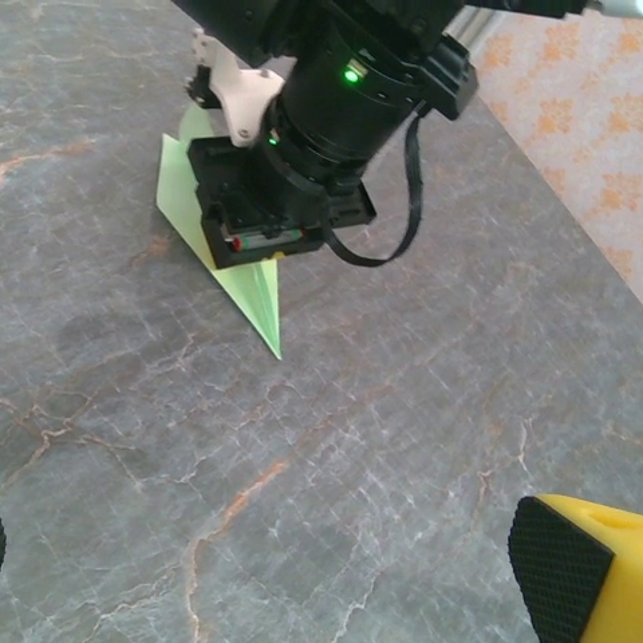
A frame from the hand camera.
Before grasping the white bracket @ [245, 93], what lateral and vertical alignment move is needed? Left 0.3 inches and up 2.3 inches
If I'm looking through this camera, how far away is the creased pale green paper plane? 14.4 inches
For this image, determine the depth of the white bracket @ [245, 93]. 11.9 inches
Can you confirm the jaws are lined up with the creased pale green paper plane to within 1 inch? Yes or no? No
